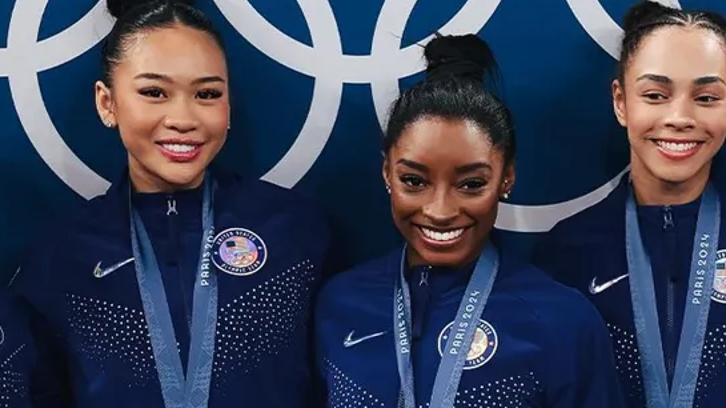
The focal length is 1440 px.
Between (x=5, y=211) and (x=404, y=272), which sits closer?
(x=404, y=272)

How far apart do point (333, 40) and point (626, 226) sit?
106cm

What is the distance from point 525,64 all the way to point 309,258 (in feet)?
3.02

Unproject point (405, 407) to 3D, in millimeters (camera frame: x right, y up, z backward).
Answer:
(102, -486, -3476)

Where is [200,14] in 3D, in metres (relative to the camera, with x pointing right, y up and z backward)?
(-0.45, 0.52, -3.99)

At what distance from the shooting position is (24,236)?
4.37 meters

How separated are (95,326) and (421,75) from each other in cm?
123

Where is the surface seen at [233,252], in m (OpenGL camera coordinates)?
(-0.34, -0.13, -3.84)

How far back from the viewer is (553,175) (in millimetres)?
4330

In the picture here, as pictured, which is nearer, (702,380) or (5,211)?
(702,380)

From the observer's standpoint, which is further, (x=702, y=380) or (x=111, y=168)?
(x=111, y=168)

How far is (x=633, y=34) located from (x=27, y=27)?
178 cm

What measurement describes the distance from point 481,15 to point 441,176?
2.90 ft

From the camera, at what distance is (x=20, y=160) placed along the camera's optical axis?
4355mm

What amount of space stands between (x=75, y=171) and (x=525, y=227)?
136cm

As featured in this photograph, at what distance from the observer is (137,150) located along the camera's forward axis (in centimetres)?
386

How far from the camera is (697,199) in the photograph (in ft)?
12.7

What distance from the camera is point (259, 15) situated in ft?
14.1

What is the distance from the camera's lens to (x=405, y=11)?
4.28 metres

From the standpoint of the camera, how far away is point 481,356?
3.49 m

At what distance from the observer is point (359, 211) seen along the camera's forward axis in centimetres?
435
